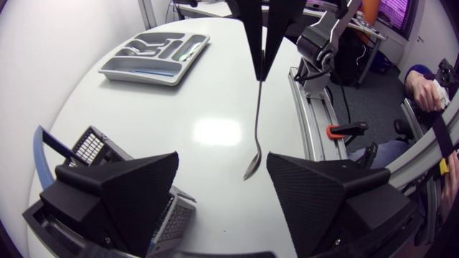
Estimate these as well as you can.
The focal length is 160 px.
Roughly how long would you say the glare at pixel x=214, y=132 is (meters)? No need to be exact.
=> approx. 0.10 meters
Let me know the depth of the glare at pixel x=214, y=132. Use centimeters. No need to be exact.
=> approx. 34 centimeters
